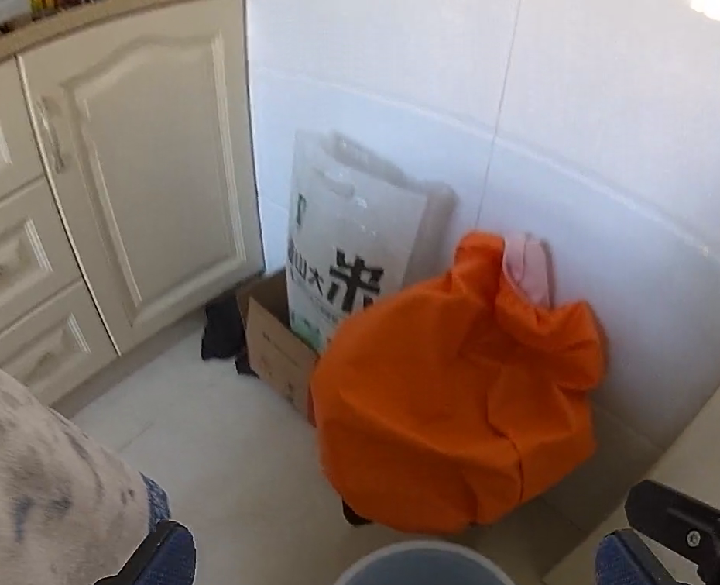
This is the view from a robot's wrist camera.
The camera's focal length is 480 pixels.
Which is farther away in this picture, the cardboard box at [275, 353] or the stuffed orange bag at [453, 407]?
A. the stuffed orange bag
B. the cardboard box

B.

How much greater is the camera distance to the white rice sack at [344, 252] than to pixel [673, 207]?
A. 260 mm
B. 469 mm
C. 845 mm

A.

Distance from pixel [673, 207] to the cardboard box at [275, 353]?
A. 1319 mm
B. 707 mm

B.

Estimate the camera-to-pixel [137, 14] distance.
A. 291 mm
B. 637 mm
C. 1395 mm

B.

